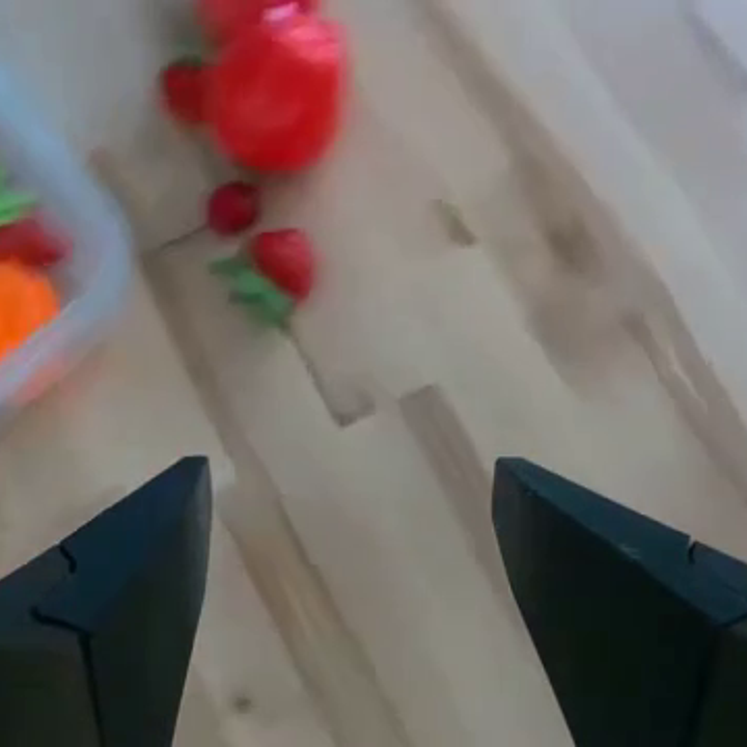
**Question:** Should a centred tool travel away from or towards the left side of the frame to grab the red strawberry at (187, 71)?
**Answer:** towards

**Question:** Does dragging the red strawberry at (187, 71) rightward take it away from the middle of the image?
**Answer:** no

